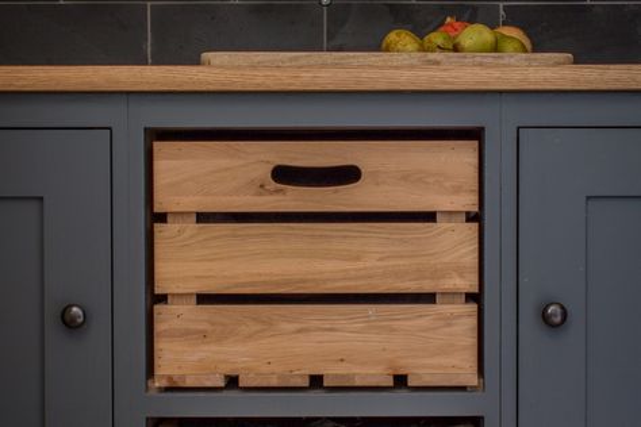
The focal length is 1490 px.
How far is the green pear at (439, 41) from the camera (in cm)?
232.1
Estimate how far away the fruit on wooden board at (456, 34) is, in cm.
231.9
